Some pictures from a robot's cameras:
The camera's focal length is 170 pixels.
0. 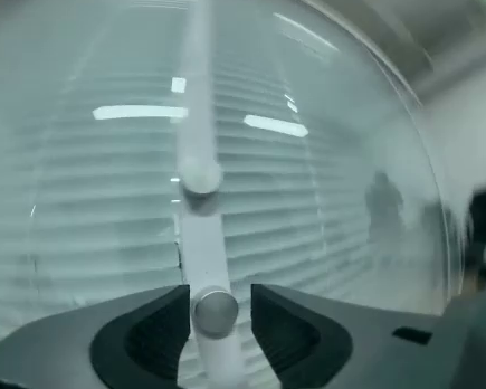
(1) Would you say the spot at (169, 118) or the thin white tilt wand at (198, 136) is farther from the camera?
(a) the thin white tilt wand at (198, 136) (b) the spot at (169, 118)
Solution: b
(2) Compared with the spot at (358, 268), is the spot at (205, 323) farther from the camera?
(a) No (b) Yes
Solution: a
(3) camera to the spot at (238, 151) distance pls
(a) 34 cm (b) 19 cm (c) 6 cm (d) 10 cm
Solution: b
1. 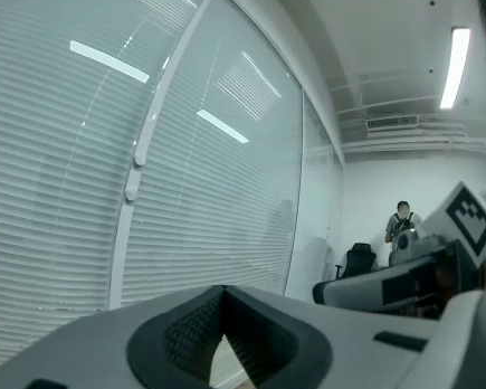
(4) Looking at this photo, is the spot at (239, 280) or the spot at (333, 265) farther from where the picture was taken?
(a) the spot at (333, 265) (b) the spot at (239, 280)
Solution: a
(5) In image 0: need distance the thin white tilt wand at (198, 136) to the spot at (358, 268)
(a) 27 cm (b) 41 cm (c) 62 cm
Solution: a
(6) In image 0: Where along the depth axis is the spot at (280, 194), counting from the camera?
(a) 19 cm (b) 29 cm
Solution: a
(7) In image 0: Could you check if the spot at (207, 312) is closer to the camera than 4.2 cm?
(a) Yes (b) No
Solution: b
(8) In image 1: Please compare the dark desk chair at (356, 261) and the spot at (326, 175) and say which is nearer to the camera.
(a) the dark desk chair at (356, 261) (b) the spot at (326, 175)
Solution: b
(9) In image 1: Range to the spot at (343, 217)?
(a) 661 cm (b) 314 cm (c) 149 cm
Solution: b
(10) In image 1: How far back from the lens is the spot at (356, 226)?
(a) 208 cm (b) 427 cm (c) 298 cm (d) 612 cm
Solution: c
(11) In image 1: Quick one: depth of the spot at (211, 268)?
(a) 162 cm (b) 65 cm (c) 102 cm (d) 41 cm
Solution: b
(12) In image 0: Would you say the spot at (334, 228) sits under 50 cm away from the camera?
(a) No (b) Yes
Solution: b
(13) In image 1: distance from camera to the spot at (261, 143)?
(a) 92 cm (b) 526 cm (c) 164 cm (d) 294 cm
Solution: a
